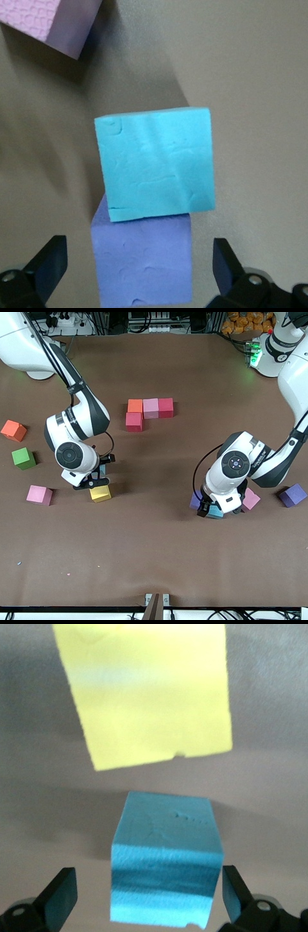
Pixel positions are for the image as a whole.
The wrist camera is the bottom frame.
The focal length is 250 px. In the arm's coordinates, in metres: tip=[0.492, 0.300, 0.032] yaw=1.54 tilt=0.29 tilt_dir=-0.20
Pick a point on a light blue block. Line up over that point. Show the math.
Light blue block: pixel (167, 861)
Going straight down, the gripper lands at: (149, 869)
Offset right in the picture: about 0.012 m
Offset up in the picture: about 0.025 m
Picture right, in the arm's axes = (cos(yaw), sin(yaw)) = (cos(1.54), sin(1.54)) = (0.031, 1.000)
Picture up, in the arm's axes = (-sin(yaw), cos(yaw)) = (-1.000, 0.031)
Move = offset right * picture right + offset up * picture up = 0.012 * (0.031, 1.000) + 0.025 * (-1.000, 0.031) = (-0.025, 0.013) m
Goal = tip + move = (0.492, 0.300) + (-0.025, 0.013) = (0.467, 0.313) m
Distance to move = sqrt((-0.025)^2 + 0.013^2) = 0.028 m
Lined up before the move (within 0.02 m)? 0.028 >= 0.02, so no
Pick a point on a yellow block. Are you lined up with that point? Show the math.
Yellow block: pixel (152, 694)
Going straight down, the gripper lands at: (149, 869)
Offset right in the picture: about 0.003 m
Offset up in the picture: about 0.107 m
Picture right, in the arm's axes = (cos(yaw), sin(yaw)) = (cos(1.54), sin(1.54)) = (0.031, 1.000)
Picture up, in the arm's axes = (-sin(yaw), cos(yaw)) = (-1.000, 0.031)
Move = offset right * picture right + offset up * picture up = 0.003 * (0.031, 1.000) + 0.107 * (-1.000, 0.031) = (-0.107, 0.006) m
Goal = tip + move = (0.492, 0.300) + (-0.107, 0.006) = (0.385, 0.306) m
Distance to move = sqrt((-0.107)^2 + 0.006^2) = 0.107 m
Lined up (within 0.02 m)? 0.107 >= 0.02, so no
